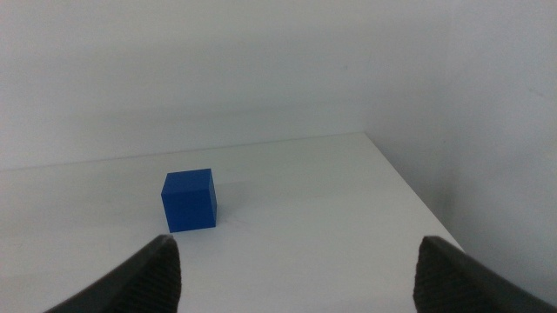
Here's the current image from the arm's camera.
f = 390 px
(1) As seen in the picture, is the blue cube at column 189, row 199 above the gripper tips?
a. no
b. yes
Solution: b.
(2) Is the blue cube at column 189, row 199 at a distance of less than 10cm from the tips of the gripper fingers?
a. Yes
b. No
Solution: b.
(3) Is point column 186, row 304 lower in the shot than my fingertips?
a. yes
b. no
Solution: a.
